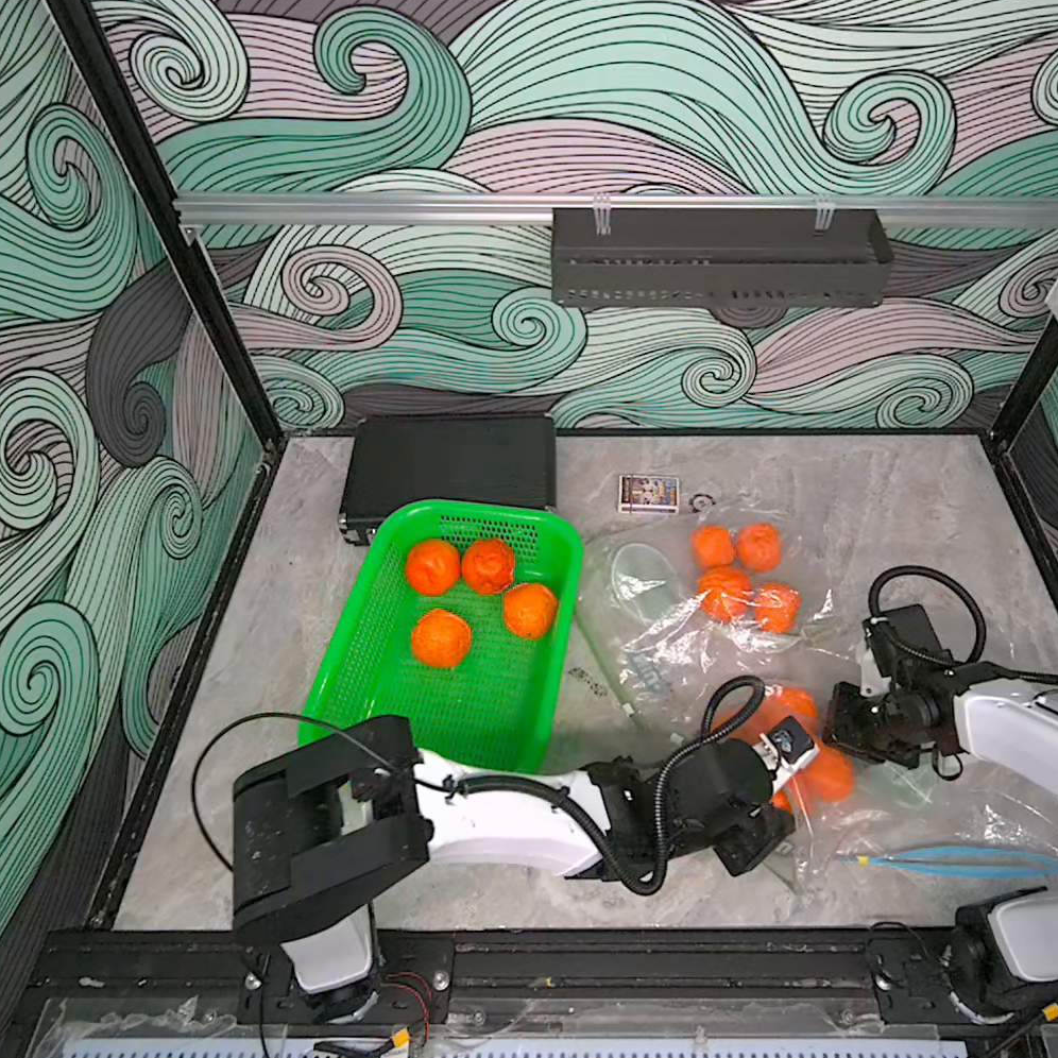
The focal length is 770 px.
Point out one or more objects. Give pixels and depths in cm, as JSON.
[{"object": "orange fruit taken out", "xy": [432, 566], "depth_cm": 98.7}, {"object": "blue-zip bag of oranges", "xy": [914, 838], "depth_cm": 83.6}, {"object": "small card box", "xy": [638, 494], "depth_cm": 113.5}, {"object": "black base rail", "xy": [413, 972], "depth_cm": 74.5}]
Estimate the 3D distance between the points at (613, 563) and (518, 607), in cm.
14.8
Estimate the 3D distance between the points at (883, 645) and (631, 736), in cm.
32.4
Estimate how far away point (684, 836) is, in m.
0.643
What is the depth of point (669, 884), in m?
0.812
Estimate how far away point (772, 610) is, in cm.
96.2
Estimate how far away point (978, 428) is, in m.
1.273
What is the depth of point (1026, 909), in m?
0.612
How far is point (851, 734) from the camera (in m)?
0.814
